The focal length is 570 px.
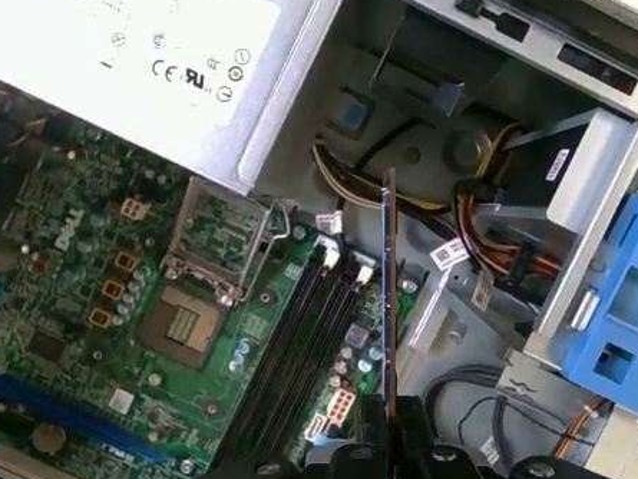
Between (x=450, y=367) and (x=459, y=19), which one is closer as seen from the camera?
(x=459, y=19)

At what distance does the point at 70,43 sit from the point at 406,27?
111 mm

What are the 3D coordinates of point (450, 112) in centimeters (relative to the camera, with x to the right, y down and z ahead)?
(4.4, -4.2, 18.7)

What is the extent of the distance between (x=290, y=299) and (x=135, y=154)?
0.123m

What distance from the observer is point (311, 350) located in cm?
33.2

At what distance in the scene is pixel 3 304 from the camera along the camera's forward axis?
345mm

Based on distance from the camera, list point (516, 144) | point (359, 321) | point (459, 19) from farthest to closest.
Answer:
1. point (359, 321)
2. point (516, 144)
3. point (459, 19)

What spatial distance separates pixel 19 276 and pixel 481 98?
0.289 m

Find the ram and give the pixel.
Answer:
[387,276]

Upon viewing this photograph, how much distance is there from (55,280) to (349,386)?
0.185 metres

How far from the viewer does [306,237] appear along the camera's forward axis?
333mm

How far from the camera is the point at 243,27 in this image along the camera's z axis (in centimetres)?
18.7

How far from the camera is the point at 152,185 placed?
13.20 inches

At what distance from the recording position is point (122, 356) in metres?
0.344

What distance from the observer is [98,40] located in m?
0.190

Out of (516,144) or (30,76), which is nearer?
(30,76)

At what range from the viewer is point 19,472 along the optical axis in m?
0.338

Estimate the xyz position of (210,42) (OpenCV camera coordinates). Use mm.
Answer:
(-36, -65, 188)
